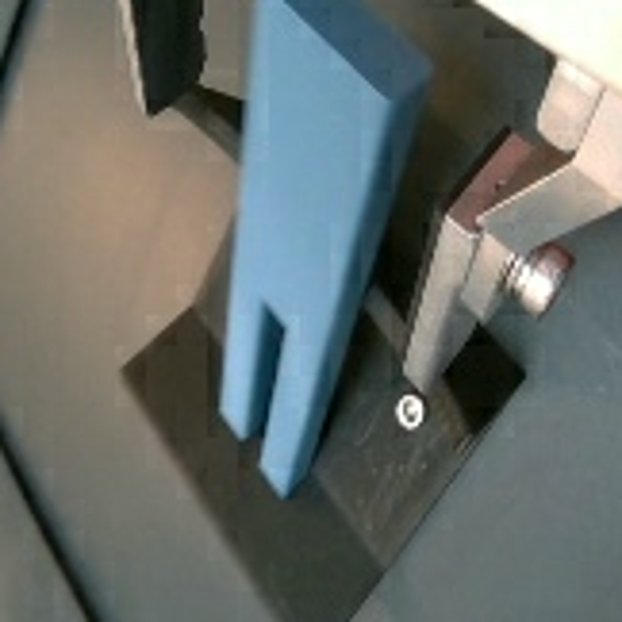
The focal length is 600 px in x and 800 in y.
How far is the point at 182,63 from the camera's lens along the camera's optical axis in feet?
0.51

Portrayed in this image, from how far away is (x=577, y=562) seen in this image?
209 mm

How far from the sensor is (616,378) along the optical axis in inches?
7.90

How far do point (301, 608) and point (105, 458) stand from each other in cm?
14.1

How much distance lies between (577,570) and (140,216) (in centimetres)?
21.7

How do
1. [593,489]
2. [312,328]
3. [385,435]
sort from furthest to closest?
[385,435]
[593,489]
[312,328]

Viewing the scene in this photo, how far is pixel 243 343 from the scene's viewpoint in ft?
0.68

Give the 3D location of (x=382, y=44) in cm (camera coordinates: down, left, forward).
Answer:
(-4.2, -1.5, 12.7)

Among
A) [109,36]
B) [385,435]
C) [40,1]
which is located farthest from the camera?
[40,1]

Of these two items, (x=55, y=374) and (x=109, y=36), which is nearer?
(x=109, y=36)

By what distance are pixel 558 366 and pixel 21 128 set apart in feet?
0.96

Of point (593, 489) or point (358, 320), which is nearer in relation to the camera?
point (593, 489)

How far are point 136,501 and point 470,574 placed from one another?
168mm

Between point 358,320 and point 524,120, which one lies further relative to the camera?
point 358,320

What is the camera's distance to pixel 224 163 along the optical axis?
0.27 m

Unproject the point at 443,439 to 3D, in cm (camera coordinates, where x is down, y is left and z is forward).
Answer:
(3.5, -4.7, 22.1)

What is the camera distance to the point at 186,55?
0.15m

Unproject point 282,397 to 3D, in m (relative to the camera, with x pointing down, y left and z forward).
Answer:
(0.022, 0.010, 0.205)

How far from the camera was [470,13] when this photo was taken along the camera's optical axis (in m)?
0.21

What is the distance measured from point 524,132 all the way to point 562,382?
6.4 centimetres

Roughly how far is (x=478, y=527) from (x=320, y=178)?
0.13 metres

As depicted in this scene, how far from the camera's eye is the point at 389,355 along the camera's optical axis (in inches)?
8.97

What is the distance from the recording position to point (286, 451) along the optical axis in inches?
8.64
